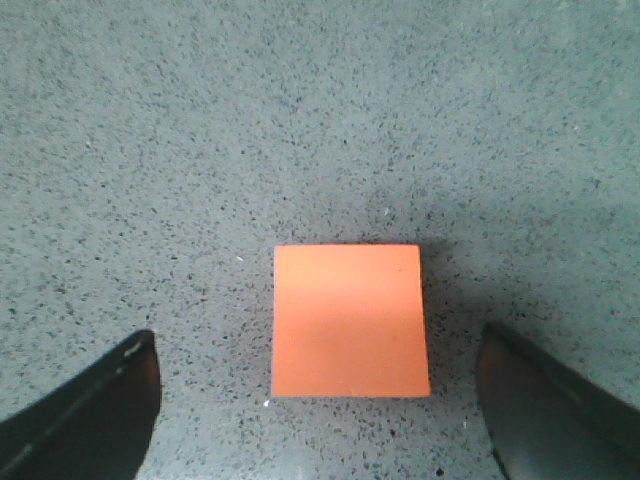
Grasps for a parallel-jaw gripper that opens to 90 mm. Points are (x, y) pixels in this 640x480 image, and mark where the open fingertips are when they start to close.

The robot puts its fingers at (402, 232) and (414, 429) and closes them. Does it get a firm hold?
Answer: Yes

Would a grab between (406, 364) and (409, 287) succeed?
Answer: No

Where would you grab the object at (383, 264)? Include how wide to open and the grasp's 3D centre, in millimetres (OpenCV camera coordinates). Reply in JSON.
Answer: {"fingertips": [[258, 325], [434, 324]], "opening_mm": 81, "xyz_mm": [13, 44, 227]}

